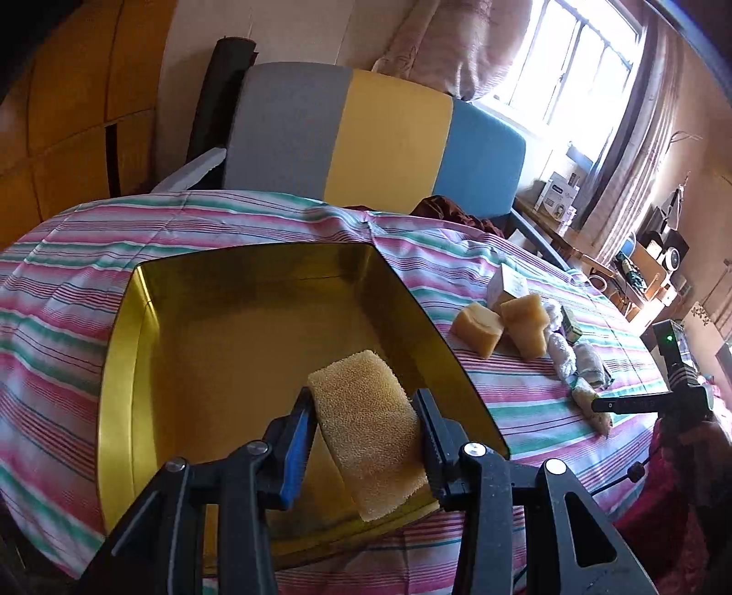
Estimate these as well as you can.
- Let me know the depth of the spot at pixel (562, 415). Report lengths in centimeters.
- About 27.8 centimeters.
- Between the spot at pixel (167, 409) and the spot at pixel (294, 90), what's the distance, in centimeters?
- About 97.8 centimeters.
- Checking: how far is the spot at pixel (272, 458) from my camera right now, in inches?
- About 2.8 inches.
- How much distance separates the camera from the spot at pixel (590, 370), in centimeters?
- About 31.8 centimeters.
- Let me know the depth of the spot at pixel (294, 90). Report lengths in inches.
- About 26.8 inches.
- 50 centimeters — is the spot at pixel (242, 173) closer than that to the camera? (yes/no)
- No.
